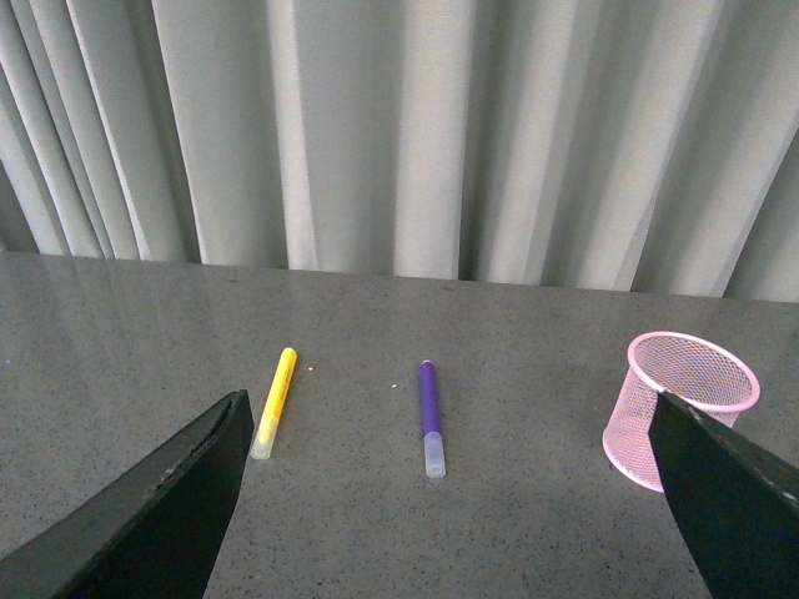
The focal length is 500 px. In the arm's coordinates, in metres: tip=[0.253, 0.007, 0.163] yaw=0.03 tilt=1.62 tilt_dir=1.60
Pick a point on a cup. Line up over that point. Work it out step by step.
Cup: at (633, 422)
Where the gripper would land: below the image
Error right in the image: about 0.180 m
Error up in the image: about 0.218 m
Image right, in the arm's axes = (cos(yaw), sin(yaw)) = (cos(0.03), sin(0.03)) = (1.000, 0.030)
Image up, in the arm's axes = (-sin(yaw), cos(yaw)) = (-0.030, 1.000)
Move = error right * image right + error up * image up = 0.180 * (1.000, 0.030) + 0.218 * (-0.030, 1.000) = (0.173, 0.223) m
Target = tip + move = (0.253, 0.007) + (0.173, 0.223) = (0.426, 0.230) m
Distance to move = sqrt(0.173^2 + 0.223^2) = 0.282 m
Already lined up (within 0.02 m)? 0.282 >= 0.02, so no
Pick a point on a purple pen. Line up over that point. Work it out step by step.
Purple pen: at (430, 417)
Where the gripper would land: below the image
Error right in the image: about 0.026 m
Error up in the image: about 0.259 m
Image right, in the arm's axes = (cos(yaw), sin(yaw)) = (cos(0.03), sin(0.03)) = (1.000, 0.030)
Image up, in the arm's axes = (-sin(yaw), cos(yaw)) = (-0.030, 1.000)
Move = error right * image right + error up * image up = 0.026 * (1.000, 0.030) + 0.259 * (-0.030, 1.000) = (0.018, 0.260) m
Target = tip + move = (0.253, 0.007) + (0.018, 0.260) = (0.271, 0.267) m
Distance to move = sqrt(0.018^2 + 0.260^2) = 0.261 m
Already lined up (within 0.02 m)? 0.261 >= 0.02, so no
